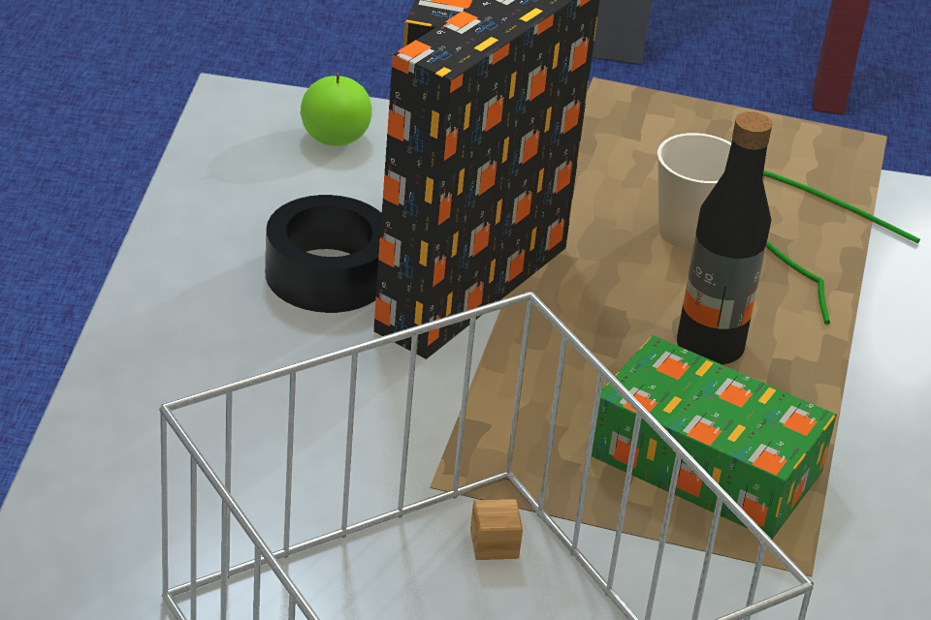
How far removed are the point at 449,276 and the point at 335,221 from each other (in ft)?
0.563

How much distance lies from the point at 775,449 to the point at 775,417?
0.127 ft

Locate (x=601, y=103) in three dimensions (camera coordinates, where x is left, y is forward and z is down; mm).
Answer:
(-139, 2139, -211)

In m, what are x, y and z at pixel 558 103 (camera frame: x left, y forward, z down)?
(-0.079, 1.792, -0.177)

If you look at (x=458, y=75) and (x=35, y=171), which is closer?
(x=458, y=75)

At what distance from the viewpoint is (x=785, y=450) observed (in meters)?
1.638

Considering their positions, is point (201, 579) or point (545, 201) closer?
point (201, 579)

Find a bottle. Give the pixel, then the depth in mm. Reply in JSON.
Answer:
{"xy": [728, 249], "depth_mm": 1742}

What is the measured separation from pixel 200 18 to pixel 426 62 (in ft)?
7.534

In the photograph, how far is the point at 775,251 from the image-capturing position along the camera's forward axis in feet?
6.399

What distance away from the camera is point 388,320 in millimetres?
1796

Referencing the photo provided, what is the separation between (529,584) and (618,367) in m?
0.278

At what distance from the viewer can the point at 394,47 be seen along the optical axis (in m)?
3.835

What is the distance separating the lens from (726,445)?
1.638 metres

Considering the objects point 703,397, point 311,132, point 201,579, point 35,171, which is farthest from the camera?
point 35,171

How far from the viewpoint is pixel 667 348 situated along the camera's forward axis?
1.728m

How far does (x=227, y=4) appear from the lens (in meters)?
3.910

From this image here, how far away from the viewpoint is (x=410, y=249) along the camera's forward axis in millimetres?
1737
